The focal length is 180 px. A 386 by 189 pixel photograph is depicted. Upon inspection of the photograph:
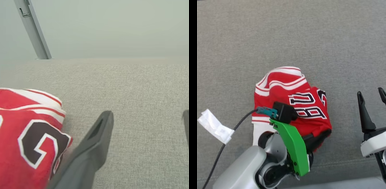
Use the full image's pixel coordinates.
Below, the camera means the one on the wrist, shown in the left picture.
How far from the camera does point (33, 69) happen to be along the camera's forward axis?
440 mm

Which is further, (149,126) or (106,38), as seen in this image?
(106,38)

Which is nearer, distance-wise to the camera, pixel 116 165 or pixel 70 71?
pixel 116 165

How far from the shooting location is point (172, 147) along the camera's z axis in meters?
0.18

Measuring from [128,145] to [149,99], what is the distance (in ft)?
0.29

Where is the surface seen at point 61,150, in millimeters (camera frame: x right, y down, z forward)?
(-28, 50, 172)

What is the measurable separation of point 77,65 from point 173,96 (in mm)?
235

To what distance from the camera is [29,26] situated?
80.6cm

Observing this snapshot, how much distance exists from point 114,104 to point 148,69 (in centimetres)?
12.3

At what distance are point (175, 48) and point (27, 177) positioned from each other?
2.131ft

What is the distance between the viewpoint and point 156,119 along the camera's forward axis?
218 millimetres

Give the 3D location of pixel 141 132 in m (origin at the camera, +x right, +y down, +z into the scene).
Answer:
(0.056, 0.046, 0.208)

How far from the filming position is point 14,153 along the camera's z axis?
0.14 meters

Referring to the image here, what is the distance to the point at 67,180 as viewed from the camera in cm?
6.7

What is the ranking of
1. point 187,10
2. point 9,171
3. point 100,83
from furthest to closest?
point 187,10 > point 100,83 > point 9,171

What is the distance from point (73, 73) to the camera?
38.6cm

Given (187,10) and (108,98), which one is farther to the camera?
(187,10)

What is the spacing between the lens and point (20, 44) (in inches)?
34.11

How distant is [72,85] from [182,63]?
21.8cm

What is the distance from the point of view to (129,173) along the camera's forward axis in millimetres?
174

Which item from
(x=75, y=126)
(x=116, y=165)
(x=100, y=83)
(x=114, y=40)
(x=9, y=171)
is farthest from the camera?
(x=114, y=40)

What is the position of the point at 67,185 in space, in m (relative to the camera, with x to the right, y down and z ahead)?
(-0.009, 0.032, 0.066)

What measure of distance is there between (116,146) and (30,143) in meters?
0.09
